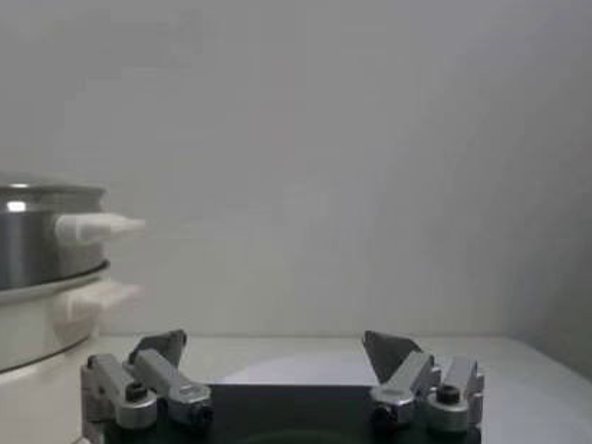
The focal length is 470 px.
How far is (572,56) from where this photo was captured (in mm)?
705

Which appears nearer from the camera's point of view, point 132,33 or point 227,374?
point 227,374

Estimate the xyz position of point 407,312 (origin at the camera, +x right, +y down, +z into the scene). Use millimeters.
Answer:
(166, 137, 726)

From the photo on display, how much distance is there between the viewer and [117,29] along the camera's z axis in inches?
26.78

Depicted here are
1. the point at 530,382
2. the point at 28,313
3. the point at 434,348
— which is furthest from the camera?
the point at 434,348

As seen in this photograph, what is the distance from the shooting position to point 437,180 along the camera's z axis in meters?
0.713

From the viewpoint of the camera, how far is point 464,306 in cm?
72.9

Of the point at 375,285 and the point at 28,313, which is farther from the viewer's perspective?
the point at 375,285

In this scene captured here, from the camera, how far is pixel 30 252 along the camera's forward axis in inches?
12.68

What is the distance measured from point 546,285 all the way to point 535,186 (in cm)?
14.9

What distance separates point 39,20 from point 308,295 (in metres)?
0.580

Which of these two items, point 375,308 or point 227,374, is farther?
point 375,308

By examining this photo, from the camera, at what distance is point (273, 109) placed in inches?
27.38

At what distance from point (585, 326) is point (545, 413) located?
389 millimetres

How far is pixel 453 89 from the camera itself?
2.303 feet

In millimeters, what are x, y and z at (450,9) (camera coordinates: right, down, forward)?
(218, -302, 692)

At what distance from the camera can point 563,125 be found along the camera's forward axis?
71.3 cm

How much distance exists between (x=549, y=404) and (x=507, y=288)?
32.1cm

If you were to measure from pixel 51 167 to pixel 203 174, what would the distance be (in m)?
0.240

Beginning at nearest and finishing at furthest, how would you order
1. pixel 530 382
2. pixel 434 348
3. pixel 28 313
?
pixel 28 313 → pixel 530 382 → pixel 434 348

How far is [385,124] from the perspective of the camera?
70.3 centimetres

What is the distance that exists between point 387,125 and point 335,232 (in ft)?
0.565

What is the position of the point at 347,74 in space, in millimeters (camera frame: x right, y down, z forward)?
(72, -214, 695)
